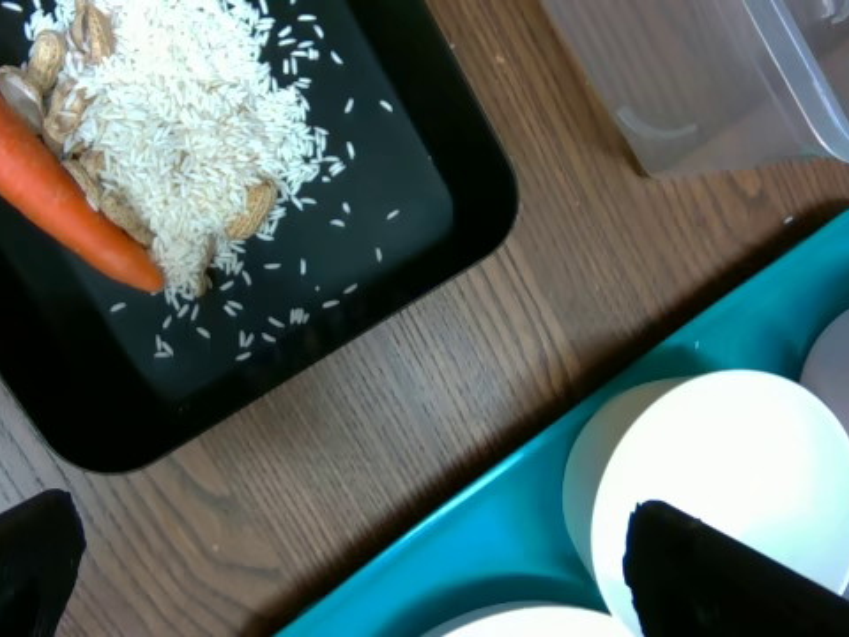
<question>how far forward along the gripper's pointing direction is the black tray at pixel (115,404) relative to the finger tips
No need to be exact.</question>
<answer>around 0.12 meters</answer>
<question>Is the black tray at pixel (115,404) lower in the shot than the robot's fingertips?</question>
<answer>no</answer>
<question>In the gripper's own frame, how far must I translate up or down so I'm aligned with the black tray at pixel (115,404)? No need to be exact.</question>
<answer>down: 0.06 meters</answer>
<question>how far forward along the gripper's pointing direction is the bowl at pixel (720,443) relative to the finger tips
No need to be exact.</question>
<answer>around 0.13 meters</answer>
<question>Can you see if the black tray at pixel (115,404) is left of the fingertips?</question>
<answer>yes</answer>
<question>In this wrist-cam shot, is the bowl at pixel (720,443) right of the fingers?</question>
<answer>yes</answer>
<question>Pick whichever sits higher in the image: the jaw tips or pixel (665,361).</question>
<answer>pixel (665,361)</answer>
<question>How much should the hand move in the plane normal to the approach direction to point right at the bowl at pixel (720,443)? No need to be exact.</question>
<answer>right: 0.16 meters and down: 0.09 meters</answer>
